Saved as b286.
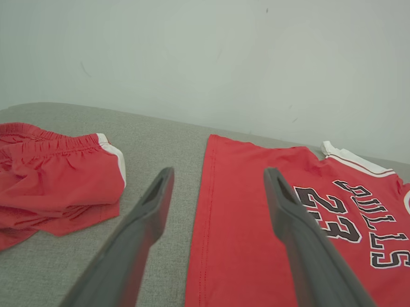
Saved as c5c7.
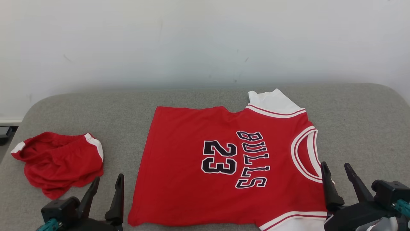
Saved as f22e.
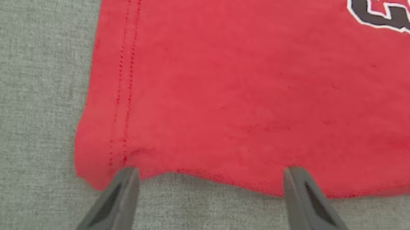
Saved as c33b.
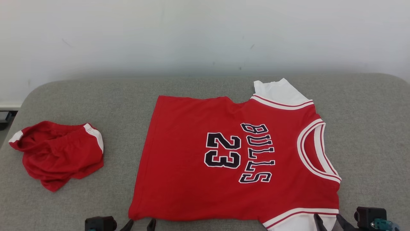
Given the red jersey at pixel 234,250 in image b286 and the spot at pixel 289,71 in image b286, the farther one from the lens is the spot at pixel 289,71 in image b286.
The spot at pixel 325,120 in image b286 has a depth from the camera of 650 mm.
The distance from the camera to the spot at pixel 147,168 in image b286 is 307 mm.
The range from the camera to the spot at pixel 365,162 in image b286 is 458 mm.
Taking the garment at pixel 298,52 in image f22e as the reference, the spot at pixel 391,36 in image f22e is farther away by 30 mm.
